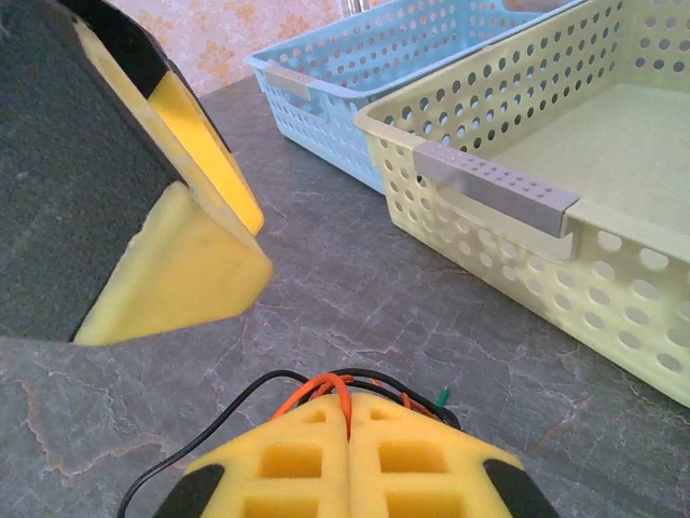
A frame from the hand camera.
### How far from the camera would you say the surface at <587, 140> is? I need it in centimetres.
31.7 cm

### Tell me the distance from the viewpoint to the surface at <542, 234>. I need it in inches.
6.7 in

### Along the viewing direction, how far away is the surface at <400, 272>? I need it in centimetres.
25.8 cm

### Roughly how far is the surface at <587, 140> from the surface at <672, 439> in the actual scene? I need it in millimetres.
230 mm

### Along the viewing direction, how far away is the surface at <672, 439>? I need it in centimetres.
16.0 cm

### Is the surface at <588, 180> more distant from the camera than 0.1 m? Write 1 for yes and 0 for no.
1

